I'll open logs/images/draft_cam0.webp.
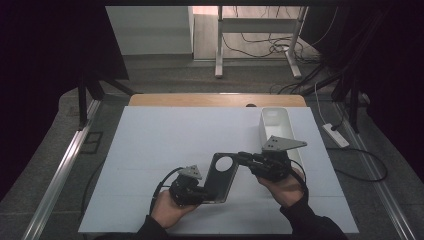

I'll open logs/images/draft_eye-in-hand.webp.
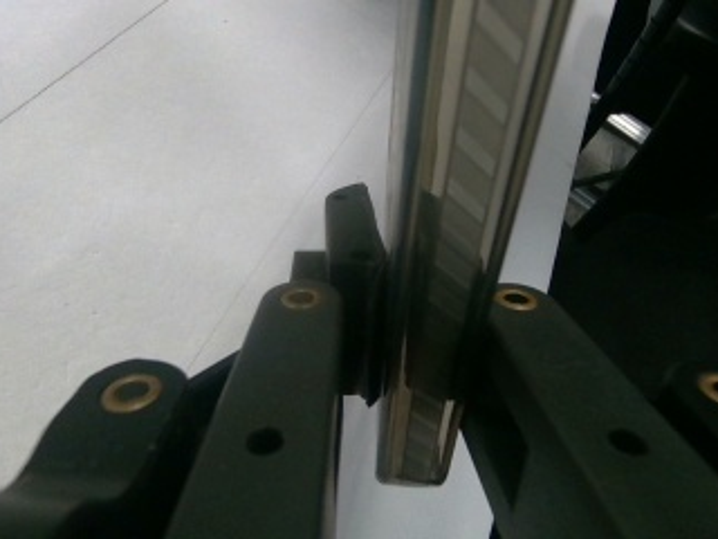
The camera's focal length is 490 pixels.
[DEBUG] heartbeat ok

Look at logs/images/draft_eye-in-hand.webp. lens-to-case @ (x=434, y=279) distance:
7 centimetres
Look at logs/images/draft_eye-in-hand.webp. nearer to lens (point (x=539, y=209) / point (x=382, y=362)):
point (x=382, y=362)
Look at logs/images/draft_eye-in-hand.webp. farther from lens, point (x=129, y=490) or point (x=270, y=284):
point (x=270, y=284)
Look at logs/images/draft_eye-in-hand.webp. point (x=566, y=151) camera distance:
27 centimetres
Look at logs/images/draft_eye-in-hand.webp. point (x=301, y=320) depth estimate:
8 centimetres
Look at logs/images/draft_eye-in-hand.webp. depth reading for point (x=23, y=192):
14 centimetres
